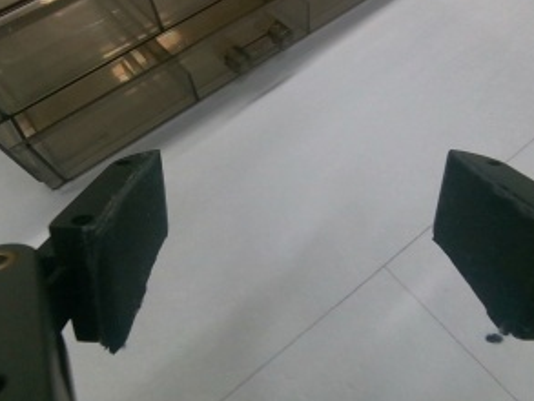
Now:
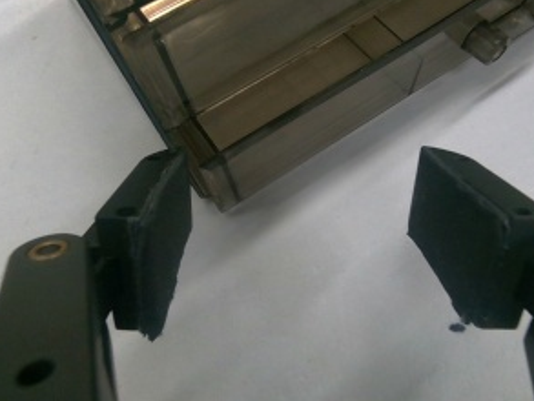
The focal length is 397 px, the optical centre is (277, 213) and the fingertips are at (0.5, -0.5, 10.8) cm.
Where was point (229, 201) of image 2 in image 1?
[55, 180]
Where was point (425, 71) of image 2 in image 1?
[204, 83]
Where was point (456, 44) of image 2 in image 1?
[221, 62]
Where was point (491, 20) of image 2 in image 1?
[241, 46]
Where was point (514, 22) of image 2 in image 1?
[260, 45]
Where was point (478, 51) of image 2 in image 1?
[234, 66]
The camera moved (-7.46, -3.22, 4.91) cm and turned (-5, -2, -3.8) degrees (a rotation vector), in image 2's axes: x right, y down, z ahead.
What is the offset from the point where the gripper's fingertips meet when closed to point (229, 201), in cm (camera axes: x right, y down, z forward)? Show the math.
In image 1: (55, 180)
Lens distortion: small
Without the rotation = (55, 180) rotated by (5, 2, 3.8) degrees = (74, 132)
Disparity in x = 74 - 229 = -155 px
Pixels from centre = 74 - 277 = -203 px
Depth = (focal length * move right - pixels from centre * move ahead) / disparity = (397 * (-7.46) - (-203) * 4.91) / (-155) = (-2961.62 - (-996.73)) / (-155) = -1964.89 / (-155) = 12.7 cm
Right of the camera = (x - centre x) * depth / focal length = (229 - 277) * 12.7 / 397 = -1.5 cm
Down from the camera = (y - centre y) * depth / focal length = (201 - 213) * 12.7 / 397 = -0.4 cm
From the fingertips = (right, down, depth) - fingertips = (-1.5, -0.4, 12.7) - (0.5, -0.5, 10.8) = (-2.0, 0.1, 1.9) cm
Between the fingers? no
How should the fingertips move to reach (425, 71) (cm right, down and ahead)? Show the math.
In image 1: (204, 83)
Lens distortion: small
Without the rotation = (204, 83) rotated by (5, 2, 3.8) degrees = (226, 40)
Disparity in x = 226 - 425 = -199 px
Pixels from centre = 226 - 277 = -51 px
Depth = (focal length * move right - pixels from centre * move ahead) / disparity = (397 * (-7.46) - (-51) * 4.91) / (-199) = (-2961.62 - (-250.41)) / (-199) = -2711.21 / (-199) = 13.6 cm
Right of the camera = (x - centre x) * depth / focal length = (425 - 277) * 13.6 / 397 = 5.1 cm
Down from the camera = (y - centre y) * depth / focal length = (71 - 213) * 13.6 / 397 = -4.9 cm
From the fingertips = (right, down, depth) - fingertips = (5.1, -4.9, 13.6) - (0.5, -0.5, 10.8) = (4.6, -4.4, 2.8) cm
Between the fingers? no
